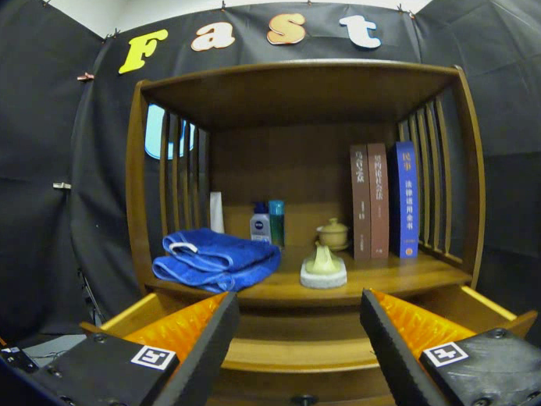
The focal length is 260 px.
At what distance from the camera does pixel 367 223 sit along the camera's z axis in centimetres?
48.9

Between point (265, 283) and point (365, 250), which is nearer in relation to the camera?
point (265, 283)

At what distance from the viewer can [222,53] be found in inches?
41.61

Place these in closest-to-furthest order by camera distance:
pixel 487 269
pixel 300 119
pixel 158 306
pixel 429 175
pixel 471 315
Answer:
pixel 471 315, pixel 158 306, pixel 429 175, pixel 300 119, pixel 487 269

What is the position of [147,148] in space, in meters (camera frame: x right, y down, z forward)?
(-0.555, -0.267, 1.024)

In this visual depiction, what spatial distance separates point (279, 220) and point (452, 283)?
41.5cm

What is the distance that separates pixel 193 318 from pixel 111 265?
1.348m

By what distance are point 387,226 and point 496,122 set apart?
2.305ft

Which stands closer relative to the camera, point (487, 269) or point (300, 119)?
point (300, 119)

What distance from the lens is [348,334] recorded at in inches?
13.25

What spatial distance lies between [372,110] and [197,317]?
0.575 meters

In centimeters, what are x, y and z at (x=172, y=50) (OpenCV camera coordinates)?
(-57.0, -93.3, 108.1)

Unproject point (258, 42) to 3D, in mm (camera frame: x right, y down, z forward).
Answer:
(-90, -911, 1038)

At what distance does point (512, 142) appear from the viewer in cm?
54.9

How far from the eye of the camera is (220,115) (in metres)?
0.556

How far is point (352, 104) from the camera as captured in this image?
0.486 meters

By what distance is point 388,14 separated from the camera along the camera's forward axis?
0.945m

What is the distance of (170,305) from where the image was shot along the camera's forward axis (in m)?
0.387

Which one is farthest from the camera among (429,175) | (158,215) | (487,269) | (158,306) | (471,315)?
(158,215)

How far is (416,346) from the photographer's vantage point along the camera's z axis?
7.2 centimetres

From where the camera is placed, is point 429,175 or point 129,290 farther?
point 129,290

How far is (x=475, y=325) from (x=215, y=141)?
0.763 metres

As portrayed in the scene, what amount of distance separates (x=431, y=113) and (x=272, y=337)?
57.7 centimetres
